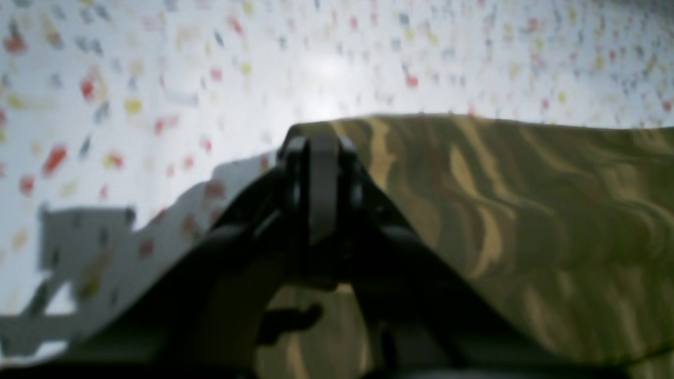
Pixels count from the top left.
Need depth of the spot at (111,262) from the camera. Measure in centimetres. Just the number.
19.2

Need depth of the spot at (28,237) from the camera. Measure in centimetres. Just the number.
18.5

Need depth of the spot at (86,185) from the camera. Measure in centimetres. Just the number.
20.4

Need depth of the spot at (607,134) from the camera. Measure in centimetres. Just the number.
33.9

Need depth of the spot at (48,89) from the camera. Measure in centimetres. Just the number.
22.2

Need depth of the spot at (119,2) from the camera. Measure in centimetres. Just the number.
26.5

